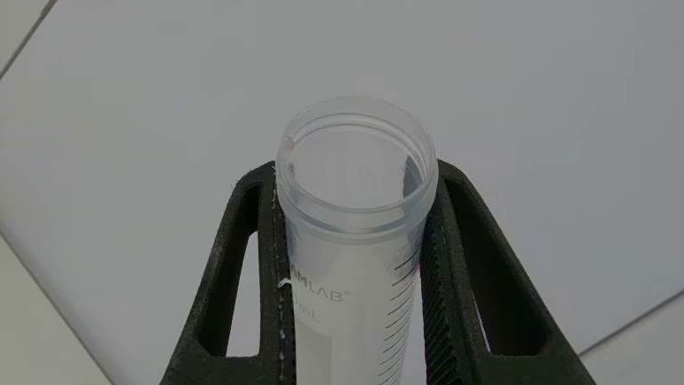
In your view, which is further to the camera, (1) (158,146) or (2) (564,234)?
(1) (158,146)

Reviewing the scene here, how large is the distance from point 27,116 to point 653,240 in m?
0.42

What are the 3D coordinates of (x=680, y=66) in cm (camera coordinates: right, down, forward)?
(16.7, -6.2, 29.8)

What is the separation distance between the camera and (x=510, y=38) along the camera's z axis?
12.52 inches

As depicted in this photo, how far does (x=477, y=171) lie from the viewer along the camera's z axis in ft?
1.09

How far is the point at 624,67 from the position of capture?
305mm

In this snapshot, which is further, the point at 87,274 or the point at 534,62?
the point at 87,274

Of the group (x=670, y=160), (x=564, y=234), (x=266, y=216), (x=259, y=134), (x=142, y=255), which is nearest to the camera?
(x=266, y=216)

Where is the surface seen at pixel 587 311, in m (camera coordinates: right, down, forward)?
(0.137, 0.067, 0.330)

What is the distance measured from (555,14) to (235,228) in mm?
236

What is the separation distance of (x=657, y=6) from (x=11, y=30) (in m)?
0.41

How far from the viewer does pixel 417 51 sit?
0.33 metres

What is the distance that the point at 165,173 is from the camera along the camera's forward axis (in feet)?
1.29

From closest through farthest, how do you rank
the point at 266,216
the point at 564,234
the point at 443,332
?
the point at 443,332
the point at 266,216
the point at 564,234

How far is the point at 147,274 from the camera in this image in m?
0.41

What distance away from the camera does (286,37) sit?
0.35 meters

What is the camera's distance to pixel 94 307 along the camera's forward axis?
42.8 cm

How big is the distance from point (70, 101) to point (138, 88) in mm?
60

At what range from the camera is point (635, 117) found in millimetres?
307

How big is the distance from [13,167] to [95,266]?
0.332 ft

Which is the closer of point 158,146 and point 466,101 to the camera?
point 466,101

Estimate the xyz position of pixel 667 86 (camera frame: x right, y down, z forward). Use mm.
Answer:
(163, -53, 301)

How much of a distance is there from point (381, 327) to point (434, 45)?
0.20m
